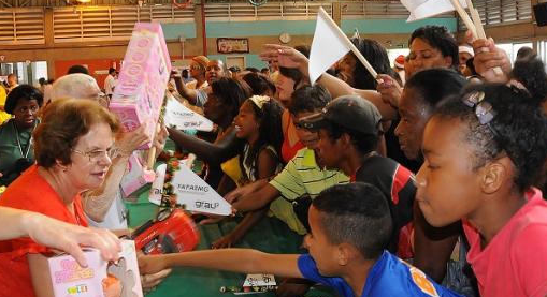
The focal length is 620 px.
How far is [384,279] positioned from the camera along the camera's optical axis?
1.73m

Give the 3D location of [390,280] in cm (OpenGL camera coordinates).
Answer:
(33, -37, -173)

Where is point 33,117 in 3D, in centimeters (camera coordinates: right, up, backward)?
(-181, 24, -477)

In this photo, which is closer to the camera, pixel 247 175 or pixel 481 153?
pixel 481 153

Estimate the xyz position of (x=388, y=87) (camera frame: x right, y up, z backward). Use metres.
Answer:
(0.57, 0.30, -3.09)

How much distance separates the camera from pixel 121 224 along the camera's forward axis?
3098 millimetres

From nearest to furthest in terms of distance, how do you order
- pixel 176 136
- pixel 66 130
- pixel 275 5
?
pixel 66 130
pixel 176 136
pixel 275 5

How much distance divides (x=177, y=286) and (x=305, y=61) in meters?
1.47

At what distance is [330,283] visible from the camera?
7.02ft

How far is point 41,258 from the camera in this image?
174 centimetres

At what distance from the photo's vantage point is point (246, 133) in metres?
4.47

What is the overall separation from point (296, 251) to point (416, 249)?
1.58m

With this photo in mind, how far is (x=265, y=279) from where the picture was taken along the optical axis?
10.7 ft

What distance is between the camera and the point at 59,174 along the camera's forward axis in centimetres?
206

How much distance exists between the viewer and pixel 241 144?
488 centimetres

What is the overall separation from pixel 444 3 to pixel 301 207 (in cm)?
144

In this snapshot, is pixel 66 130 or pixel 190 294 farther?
pixel 190 294

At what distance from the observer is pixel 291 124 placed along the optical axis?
13.4 feet

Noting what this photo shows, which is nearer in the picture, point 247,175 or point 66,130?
point 66,130

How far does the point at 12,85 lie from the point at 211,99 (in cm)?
962

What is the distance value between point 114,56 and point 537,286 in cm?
1759

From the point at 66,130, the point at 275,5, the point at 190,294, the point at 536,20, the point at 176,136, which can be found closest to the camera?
the point at 66,130

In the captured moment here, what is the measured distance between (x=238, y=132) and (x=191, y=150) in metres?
0.44
